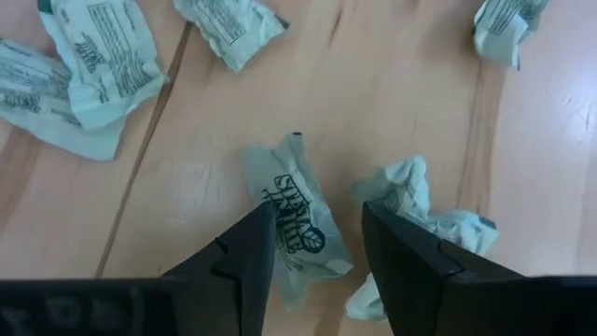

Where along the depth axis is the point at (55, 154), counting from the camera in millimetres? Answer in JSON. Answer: {"result_mm": 105}
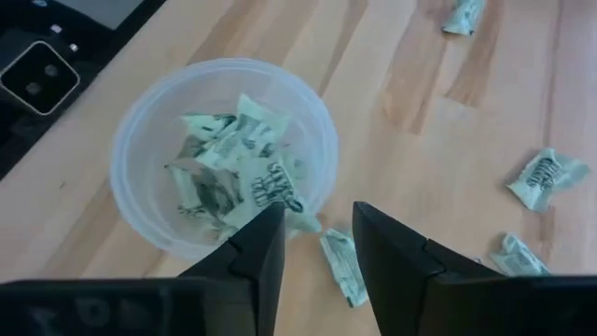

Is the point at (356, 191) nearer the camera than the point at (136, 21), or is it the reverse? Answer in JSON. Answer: {"result": "point at (356, 191)"}
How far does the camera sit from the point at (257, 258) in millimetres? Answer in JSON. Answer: {"result_mm": 67}
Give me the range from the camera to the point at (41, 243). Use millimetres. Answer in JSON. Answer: {"result_mm": 205}
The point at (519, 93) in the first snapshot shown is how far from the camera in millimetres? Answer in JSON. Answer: {"result_mm": 128}
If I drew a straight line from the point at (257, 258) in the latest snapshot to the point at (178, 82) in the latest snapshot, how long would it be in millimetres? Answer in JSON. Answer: {"result_mm": 125}
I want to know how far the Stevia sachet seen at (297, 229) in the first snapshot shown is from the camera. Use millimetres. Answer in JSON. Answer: {"result_mm": 100}
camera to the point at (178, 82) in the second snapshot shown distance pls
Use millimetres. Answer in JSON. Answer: {"result_mm": 160}
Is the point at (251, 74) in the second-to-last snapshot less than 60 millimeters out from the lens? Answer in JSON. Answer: {"result": false}
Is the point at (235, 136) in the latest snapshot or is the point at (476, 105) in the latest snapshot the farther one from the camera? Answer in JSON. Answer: {"result": "point at (476, 105) in the latest snapshot"}
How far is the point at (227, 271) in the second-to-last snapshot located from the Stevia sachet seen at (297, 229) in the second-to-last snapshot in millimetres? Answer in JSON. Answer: {"result_mm": 41}
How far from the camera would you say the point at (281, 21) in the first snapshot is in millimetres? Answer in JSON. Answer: {"result_mm": 111}
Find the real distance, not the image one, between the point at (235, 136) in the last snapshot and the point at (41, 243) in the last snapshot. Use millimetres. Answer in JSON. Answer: {"result_mm": 162}
